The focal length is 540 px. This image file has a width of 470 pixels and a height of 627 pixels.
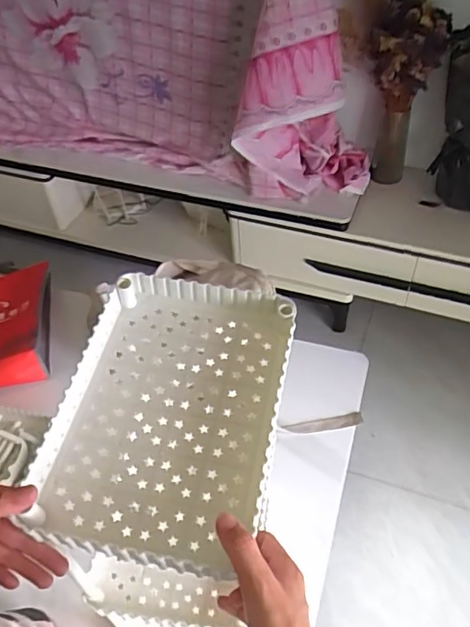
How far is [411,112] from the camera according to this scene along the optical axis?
4.892 feet

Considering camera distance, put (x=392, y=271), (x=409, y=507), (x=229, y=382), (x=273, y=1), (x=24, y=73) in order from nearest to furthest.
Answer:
1. (x=229, y=382)
2. (x=273, y=1)
3. (x=409, y=507)
4. (x=392, y=271)
5. (x=24, y=73)

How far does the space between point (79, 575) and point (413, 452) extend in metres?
1.130

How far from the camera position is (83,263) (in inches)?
85.00

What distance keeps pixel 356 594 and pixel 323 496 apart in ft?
1.338

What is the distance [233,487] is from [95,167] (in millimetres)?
1504

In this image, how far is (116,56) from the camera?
159.4 centimetres

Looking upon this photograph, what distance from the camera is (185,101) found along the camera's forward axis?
1.574 metres

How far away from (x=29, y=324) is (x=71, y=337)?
0.132m

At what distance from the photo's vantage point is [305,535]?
96.5cm

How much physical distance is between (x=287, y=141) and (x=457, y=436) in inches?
39.97

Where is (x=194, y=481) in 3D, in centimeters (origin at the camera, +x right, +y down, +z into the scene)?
(-3.6, 15.0, 48.1)

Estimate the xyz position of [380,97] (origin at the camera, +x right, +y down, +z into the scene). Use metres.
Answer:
(0.392, -0.580, 1.491)

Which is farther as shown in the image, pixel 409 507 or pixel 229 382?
pixel 409 507

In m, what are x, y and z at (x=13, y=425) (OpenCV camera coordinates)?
(-0.442, 0.224, 1.073)

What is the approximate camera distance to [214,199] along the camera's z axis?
5.298 feet

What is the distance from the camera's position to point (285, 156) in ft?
5.042

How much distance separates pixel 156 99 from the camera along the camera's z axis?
63.77 inches

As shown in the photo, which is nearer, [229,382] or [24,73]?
[229,382]

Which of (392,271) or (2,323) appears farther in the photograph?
(392,271)

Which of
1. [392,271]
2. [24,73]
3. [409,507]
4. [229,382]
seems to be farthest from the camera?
[24,73]

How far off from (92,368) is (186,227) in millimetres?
1438

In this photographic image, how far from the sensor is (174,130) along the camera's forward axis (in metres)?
1.651
